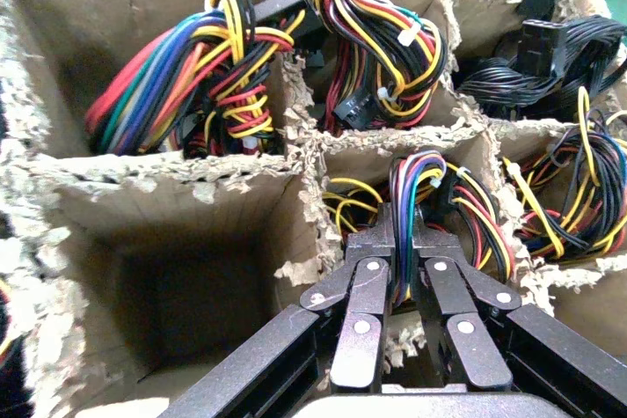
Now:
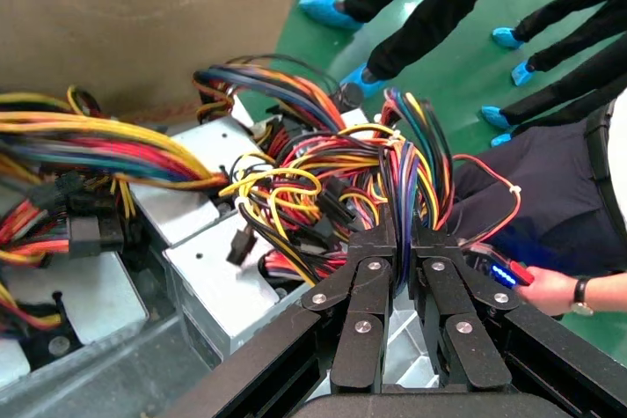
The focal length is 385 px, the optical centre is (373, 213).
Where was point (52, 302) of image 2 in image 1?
out of view
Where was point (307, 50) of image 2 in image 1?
hidden
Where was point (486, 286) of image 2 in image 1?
on the gripper
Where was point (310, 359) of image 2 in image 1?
on the gripper
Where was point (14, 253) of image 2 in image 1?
out of view
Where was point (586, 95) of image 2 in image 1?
out of view
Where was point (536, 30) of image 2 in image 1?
out of view
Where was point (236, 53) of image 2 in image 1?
out of view
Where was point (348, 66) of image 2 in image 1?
hidden
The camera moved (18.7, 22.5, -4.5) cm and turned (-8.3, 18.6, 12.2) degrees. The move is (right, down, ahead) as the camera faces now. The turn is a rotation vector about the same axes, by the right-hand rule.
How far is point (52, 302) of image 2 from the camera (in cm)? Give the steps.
In image 1: out of view, so can't triangulate
Depth by eye ≈ 18.7 cm
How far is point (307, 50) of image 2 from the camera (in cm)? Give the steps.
In image 1: hidden, so can't triangulate
Depth by eye ≈ 147.1 cm
